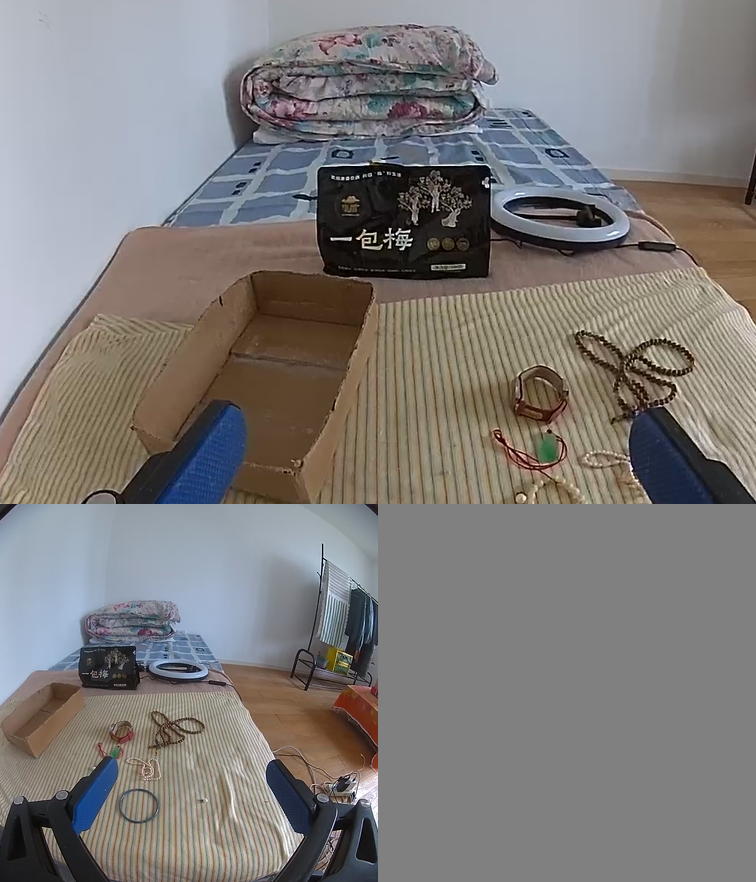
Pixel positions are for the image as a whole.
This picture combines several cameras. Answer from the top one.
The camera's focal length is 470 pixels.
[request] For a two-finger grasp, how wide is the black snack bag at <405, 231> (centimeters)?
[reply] About 15.1cm.
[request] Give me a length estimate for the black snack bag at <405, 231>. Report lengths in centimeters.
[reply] About 23.3cm.
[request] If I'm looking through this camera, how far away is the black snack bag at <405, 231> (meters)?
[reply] About 0.624m.
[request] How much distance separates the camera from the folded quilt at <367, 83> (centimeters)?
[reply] About 125.2cm.
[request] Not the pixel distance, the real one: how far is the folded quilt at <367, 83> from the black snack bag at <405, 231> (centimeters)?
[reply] About 81.3cm.
